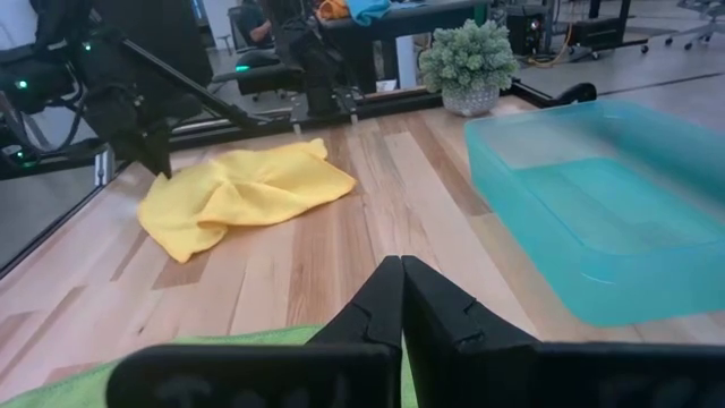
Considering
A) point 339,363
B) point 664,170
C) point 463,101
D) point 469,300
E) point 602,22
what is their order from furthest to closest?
point 602,22 > point 463,101 > point 664,170 > point 469,300 > point 339,363

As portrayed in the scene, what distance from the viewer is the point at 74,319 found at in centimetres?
32.2

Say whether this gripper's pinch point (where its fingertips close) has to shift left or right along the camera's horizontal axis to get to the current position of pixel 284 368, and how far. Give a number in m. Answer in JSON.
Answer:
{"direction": "left", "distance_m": 0.018}

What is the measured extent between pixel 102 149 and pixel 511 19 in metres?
3.756

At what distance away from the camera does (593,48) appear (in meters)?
3.525

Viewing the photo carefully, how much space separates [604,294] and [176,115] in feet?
1.768

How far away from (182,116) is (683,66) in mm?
3955

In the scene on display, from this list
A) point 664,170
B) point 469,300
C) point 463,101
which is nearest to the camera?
point 469,300

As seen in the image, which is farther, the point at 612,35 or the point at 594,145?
the point at 612,35

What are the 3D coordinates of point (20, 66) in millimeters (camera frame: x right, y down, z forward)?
(-412, -167, 438)

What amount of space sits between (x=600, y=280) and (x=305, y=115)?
1.895ft

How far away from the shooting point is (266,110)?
74.8cm

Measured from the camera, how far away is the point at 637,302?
9.10 inches

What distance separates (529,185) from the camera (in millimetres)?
414

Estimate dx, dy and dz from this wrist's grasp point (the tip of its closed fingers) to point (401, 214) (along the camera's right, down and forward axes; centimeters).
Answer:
(3.0, -0.9, 28.9)

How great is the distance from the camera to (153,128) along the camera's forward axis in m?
0.508

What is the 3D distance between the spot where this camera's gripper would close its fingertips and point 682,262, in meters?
0.205

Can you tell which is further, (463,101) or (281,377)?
(463,101)

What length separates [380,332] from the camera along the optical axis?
62 millimetres

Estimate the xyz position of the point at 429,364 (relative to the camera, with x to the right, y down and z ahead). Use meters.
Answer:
(0.013, 0.032, 0.074)

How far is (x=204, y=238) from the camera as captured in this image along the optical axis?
0.399 meters

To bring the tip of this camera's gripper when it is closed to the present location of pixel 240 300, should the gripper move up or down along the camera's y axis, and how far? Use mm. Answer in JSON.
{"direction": "down", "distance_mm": 63}

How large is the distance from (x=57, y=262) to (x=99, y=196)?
0.560 ft

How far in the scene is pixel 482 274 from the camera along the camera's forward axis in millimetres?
304

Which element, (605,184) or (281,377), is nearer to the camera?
(281,377)

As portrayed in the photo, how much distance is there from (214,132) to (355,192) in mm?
378

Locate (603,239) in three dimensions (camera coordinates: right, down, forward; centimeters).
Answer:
(21.0, 3.0, 32.0)
